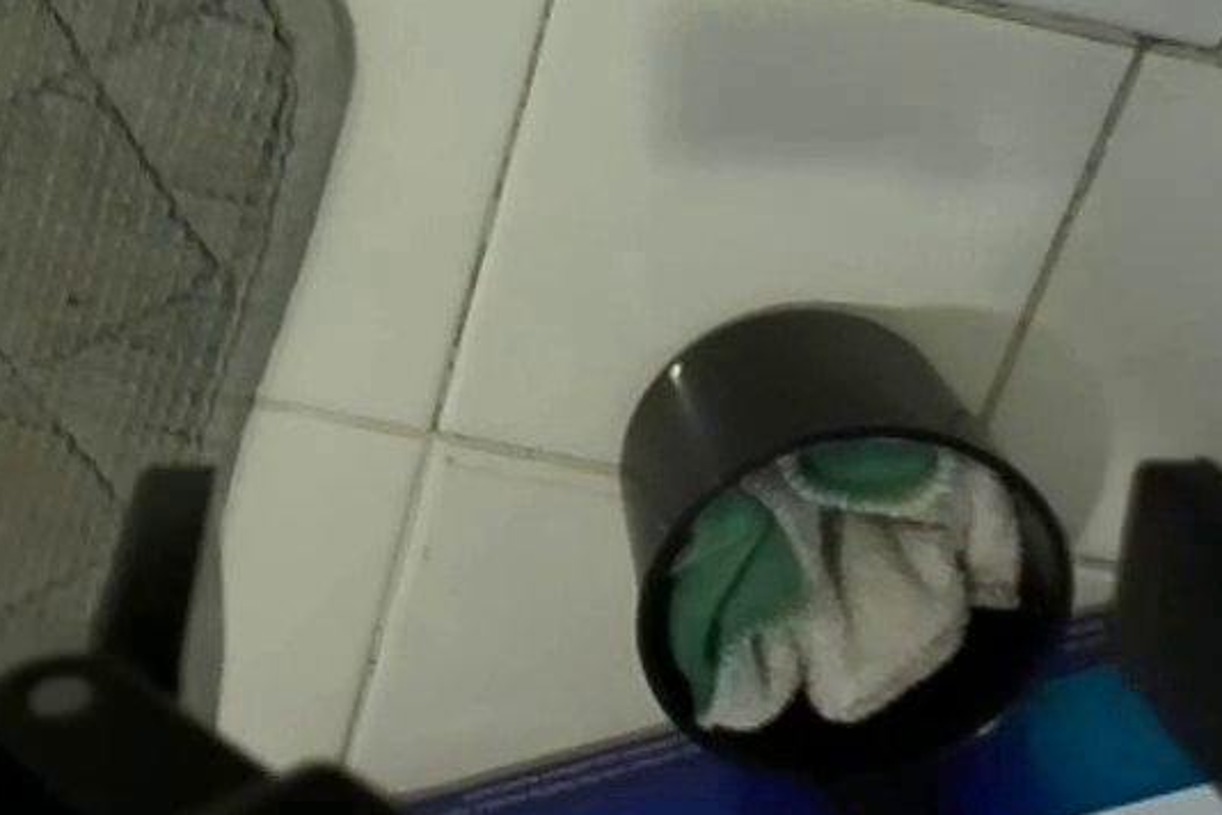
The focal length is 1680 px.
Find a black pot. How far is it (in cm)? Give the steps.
Pixel: (795, 378)
Edges: (640, 405), (1003, 712)
Apparent size = √((1003 - 640)² + (712 - 405)²) = 475 px
True size ≈ 9.5 cm
Distance from the camera = focal length · true size / apparent size = 1680 · 9.5 / 475 = 33.6 cm
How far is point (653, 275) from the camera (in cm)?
34.8
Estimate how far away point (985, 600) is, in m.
0.341
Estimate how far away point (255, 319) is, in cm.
35.4
